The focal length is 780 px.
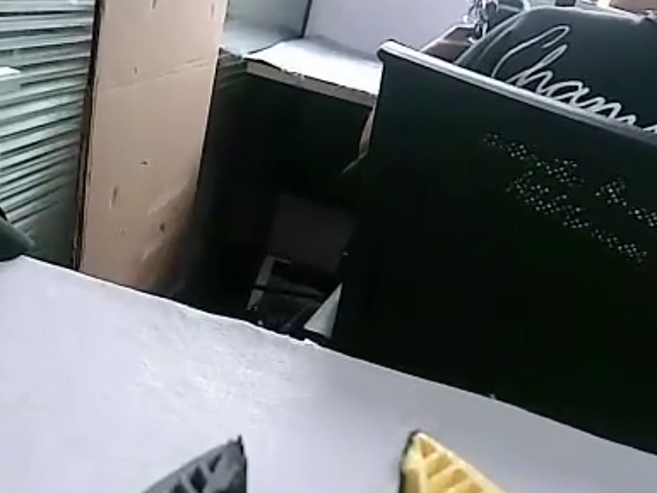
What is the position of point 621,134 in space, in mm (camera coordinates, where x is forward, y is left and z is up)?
(512, -187, 71)

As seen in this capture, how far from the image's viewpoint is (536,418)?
1.304 ft

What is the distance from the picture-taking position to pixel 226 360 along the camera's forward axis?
0.36 metres

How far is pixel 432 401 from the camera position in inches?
15.05

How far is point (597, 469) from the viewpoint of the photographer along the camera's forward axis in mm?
379

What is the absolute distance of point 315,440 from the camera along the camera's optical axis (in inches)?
13.15

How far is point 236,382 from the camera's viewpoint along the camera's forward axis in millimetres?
350

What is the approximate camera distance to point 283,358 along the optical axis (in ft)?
1.23

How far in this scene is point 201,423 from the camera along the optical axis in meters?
0.32

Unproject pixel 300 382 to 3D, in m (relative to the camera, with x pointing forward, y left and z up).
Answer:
(0.365, 0.013, -0.065)

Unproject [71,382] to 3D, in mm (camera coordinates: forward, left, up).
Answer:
(318, 108, -57)

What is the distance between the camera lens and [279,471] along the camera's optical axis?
31.2 centimetres
